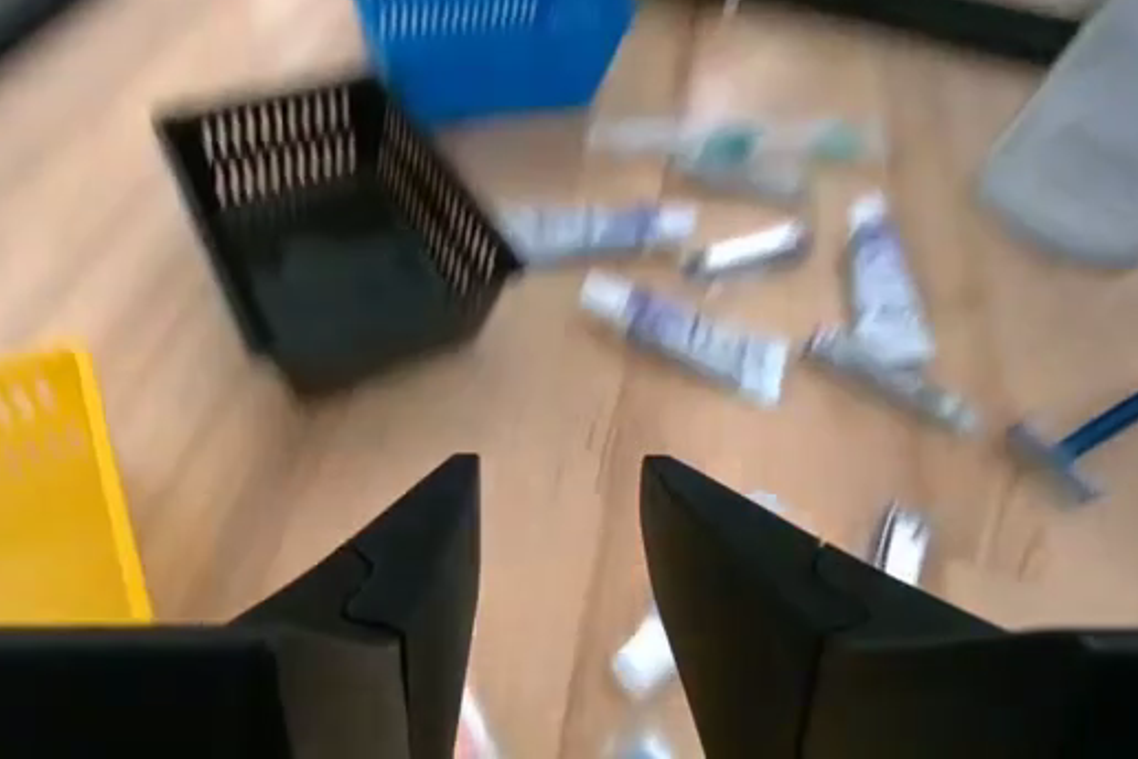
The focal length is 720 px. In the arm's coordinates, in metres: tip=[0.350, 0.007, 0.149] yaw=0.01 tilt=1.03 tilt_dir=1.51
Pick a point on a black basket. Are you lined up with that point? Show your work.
Black basket: pixel (364, 261)
Going straight down, the gripper lands at: (477, 730)
Gap right in the picture ≈ -0.060 m
Gap up in the picture ≈ 0.207 m
Picture right, in the arm's axes = (cos(yaw), sin(yaw)) = (cos(0.01), sin(0.01)) = (1.000, 0.010)
Picture up, in the arm's axes = (-sin(yaw), cos(yaw)) = (-0.010, 1.000)
Move = gap right × picture right + gap up × picture up = -0.060 × (1.000, 0.010) + 0.207 × (-0.010, 1.000) = (-0.062, 0.206) m
Target = tip + move = (0.350, 0.007) + (-0.062, 0.206) = (0.288, 0.213) m
Length of the move = √((-0.062)² + 0.206²) = 0.215 m
Lined up (within 0.02 m)? 0.215 ≥ 0.02, so no
